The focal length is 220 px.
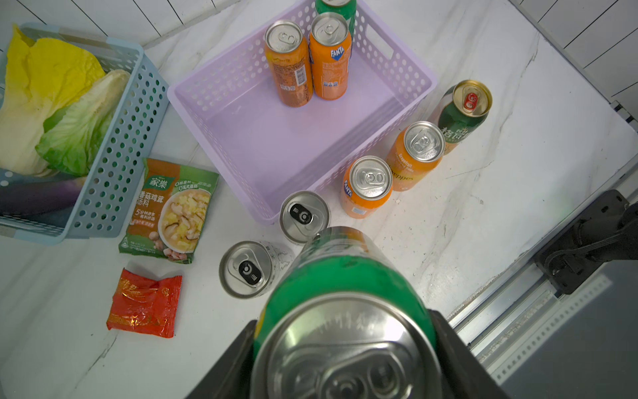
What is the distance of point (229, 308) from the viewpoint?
1.147ft

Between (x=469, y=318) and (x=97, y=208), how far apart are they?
583 mm

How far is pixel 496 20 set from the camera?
46.2 centimetres

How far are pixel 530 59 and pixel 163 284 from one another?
76.4 centimetres

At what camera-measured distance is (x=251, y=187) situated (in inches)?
14.96

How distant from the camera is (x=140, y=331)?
32.8cm

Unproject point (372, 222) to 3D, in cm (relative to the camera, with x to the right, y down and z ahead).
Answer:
(7.2, 3.6, 37.7)

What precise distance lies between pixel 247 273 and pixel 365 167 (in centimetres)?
17.5

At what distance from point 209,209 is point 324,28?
0.318 meters

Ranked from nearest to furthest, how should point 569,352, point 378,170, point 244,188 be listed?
point 378,170 → point 244,188 → point 569,352

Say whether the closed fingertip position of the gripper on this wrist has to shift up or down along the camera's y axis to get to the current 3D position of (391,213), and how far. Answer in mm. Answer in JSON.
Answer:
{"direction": "up", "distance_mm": 30}

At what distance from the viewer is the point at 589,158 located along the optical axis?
41.0cm

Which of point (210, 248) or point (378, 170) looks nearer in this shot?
point (378, 170)

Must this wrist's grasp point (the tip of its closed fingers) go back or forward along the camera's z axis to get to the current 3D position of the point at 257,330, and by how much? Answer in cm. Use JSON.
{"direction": "back", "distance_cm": 2.6}

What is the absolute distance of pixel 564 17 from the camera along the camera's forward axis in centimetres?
45.1

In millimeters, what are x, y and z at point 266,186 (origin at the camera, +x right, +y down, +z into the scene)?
(-109, -23, 385)

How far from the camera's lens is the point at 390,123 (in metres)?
0.327

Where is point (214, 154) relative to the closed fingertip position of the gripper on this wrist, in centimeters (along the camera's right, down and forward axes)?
(-16.2, -11.0, 21.7)

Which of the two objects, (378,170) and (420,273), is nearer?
(378,170)

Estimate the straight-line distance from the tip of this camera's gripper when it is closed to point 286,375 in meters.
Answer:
0.034

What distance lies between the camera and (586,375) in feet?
1.119

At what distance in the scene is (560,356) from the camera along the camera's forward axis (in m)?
0.346

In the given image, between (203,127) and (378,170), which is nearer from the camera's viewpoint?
(378,170)

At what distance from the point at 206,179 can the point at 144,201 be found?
0.344ft

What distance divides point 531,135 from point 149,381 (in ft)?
2.430

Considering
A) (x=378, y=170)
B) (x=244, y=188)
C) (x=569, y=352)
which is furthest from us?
(x=569, y=352)

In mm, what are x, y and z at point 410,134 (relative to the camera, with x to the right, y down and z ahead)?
(105, -80, 292)
